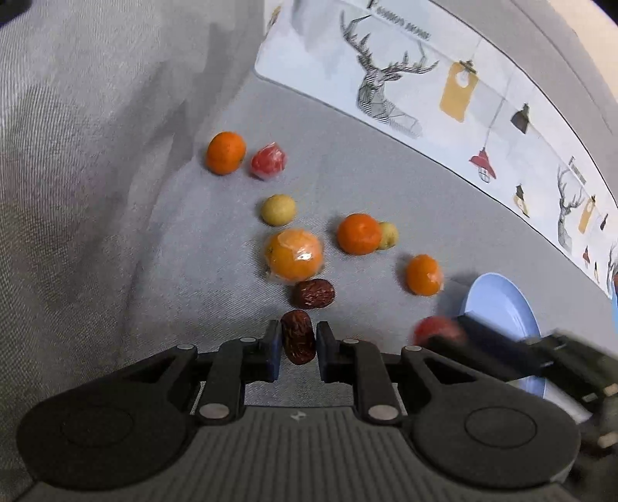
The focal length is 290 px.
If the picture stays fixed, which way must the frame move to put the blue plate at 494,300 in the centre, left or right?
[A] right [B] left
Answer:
[A]
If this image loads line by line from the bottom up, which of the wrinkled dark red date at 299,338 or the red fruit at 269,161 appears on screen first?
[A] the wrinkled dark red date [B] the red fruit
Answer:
[A]
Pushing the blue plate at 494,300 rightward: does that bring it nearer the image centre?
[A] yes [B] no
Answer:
[B]
